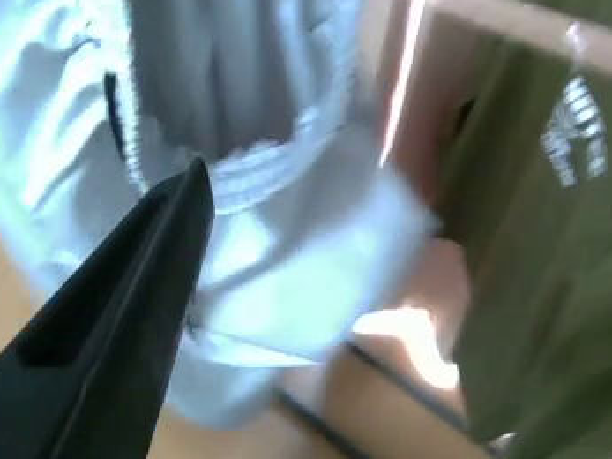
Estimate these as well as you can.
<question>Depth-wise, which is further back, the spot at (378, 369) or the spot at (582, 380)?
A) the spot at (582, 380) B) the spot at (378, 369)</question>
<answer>B) the spot at (378, 369)</answer>
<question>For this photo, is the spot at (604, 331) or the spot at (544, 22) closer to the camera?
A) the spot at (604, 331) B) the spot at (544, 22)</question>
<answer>A) the spot at (604, 331)</answer>
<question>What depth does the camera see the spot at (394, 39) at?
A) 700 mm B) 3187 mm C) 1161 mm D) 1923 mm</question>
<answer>A) 700 mm</answer>
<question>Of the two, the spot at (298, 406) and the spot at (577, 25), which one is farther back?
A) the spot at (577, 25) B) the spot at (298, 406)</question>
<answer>B) the spot at (298, 406)</answer>
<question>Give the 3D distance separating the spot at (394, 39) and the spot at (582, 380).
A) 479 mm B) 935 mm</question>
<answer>A) 479 mm</answer>
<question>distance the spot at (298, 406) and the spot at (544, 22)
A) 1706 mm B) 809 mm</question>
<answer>B) 809 mm</answer>
